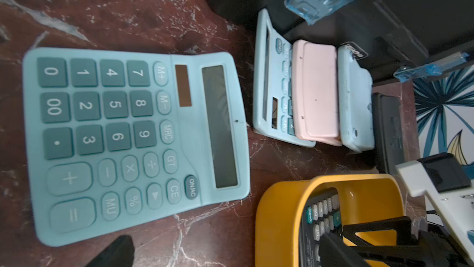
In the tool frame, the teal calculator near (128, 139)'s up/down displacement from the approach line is 1.9 centimetres up.
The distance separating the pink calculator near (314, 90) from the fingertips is 20.6 centimetres.
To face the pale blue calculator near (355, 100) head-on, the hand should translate 16.5 centimetres to the right and 0.9 centimetres up.
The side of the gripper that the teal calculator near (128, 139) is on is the left.
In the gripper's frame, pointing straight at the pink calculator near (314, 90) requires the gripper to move up.
